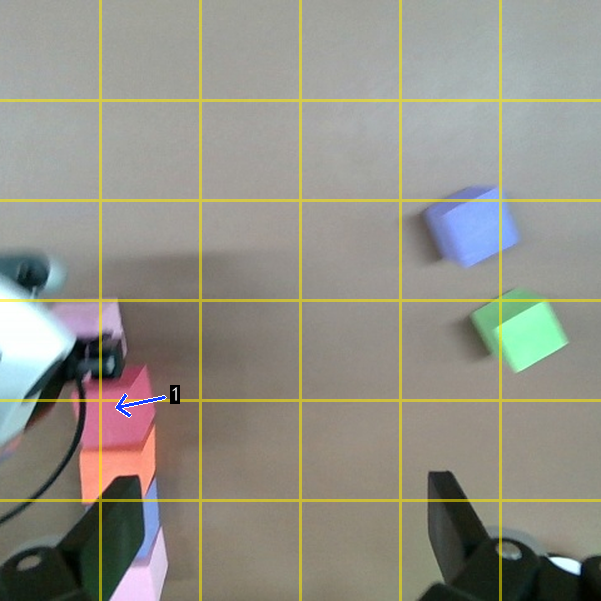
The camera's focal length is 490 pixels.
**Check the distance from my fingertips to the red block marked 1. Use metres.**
0.363

